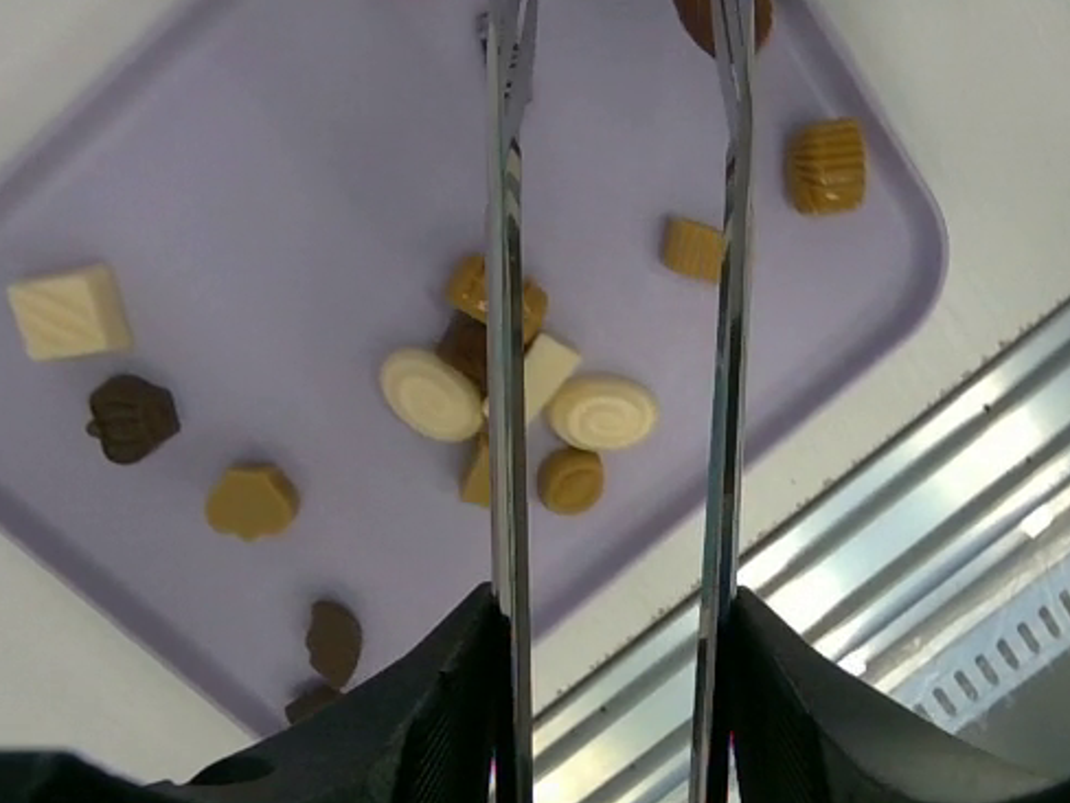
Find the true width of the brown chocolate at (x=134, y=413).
~1.0 inches.

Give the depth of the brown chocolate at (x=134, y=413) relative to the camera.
~10.5 inches.

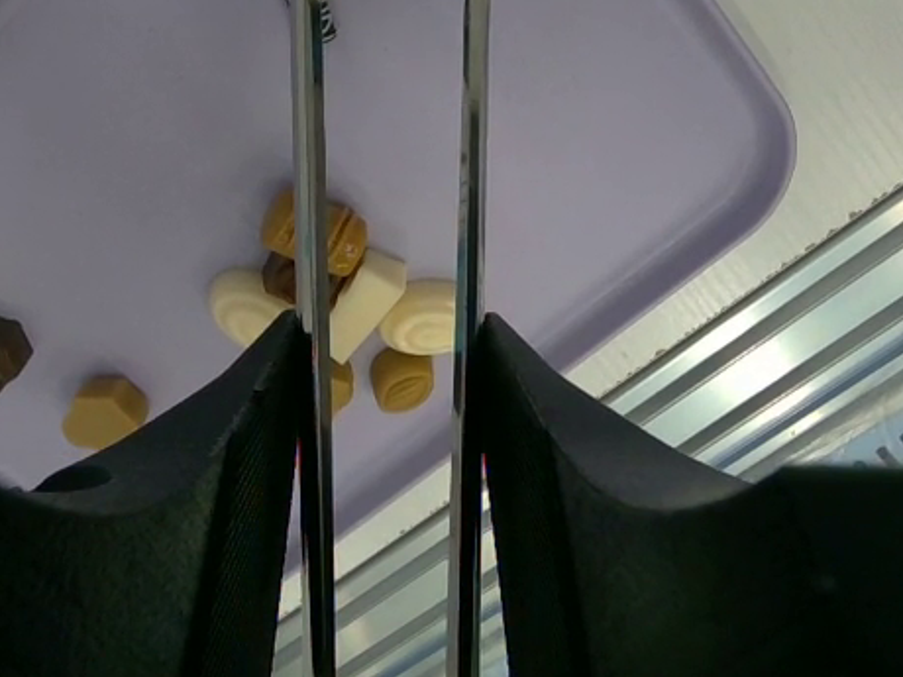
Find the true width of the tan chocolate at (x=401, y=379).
~0.9 inches.

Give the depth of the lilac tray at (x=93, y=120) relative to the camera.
~9.3 inches.

